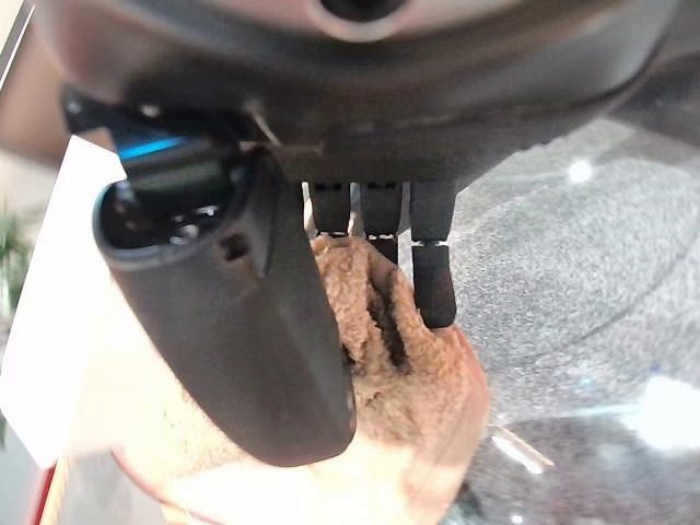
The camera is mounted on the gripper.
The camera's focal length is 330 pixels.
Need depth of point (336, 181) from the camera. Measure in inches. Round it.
Somewhere near 3 in.

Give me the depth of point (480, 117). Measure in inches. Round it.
Estimated at 2 in.

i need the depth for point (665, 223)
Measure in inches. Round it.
Its depth is about 16 in.

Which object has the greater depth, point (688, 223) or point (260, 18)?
Farther: point (688, 223)

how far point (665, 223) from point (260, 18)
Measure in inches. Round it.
About 22 in, straight-line.

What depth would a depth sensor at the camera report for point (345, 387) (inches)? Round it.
Looks like 3 in.

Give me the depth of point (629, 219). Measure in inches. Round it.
I'd estimate 17 in.

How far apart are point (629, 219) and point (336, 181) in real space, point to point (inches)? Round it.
I get 21 in.

